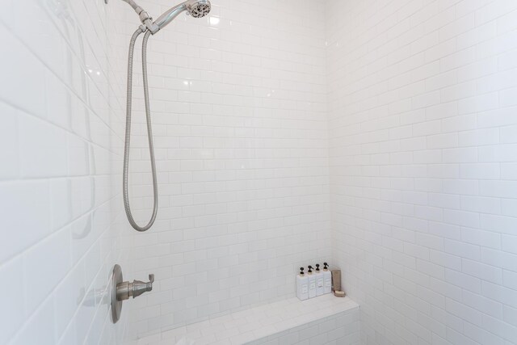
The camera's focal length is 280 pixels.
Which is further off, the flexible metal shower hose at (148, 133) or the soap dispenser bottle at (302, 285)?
The soap dispenser bottle is further.
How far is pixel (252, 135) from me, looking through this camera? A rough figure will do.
Estimated at 1.6 m.
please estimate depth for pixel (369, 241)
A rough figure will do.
About 1.5 m from the camera.
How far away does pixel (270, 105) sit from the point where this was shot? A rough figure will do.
Estimated at 1.6 m.
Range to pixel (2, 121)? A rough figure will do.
The depth is 0.4 m.
